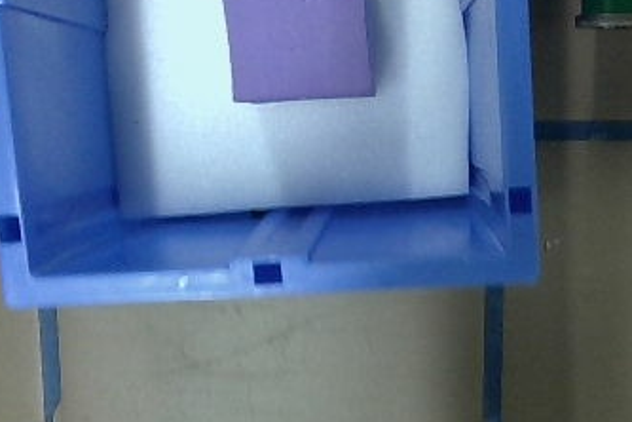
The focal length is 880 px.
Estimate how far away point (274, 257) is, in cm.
27.8
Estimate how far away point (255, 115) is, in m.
0.36
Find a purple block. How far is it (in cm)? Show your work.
Position in the image: (302, 23)
Endpoints: (229, 31), (367, 21)
Size in the image = sqrt((367 - 229)^2 + (31 - 21)^2) = 138 px
Physical size: about 5.1 cm
Distance from the camera = focal length * physical size / size in the image = 880 * 5.1 / 138 = 32.5 cm
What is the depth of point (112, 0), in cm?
35.1
